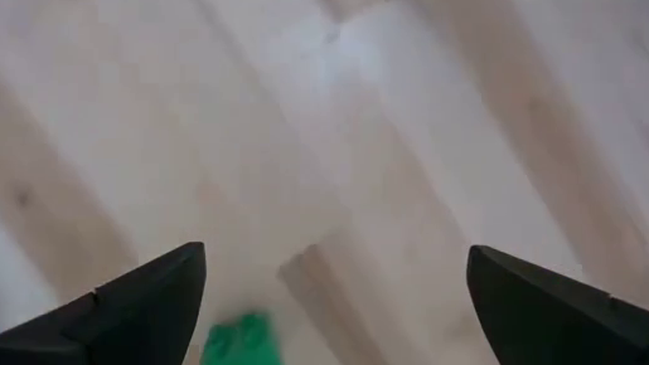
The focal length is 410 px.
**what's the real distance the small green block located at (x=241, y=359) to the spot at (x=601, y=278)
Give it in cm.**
19.3 cm.

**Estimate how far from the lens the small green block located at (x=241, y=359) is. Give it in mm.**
165 mm.

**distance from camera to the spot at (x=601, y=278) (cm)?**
22.5 cm.

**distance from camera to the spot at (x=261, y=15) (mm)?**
189 mm.

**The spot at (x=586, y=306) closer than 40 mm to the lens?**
Nope.

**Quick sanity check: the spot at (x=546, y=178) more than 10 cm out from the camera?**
Yep.

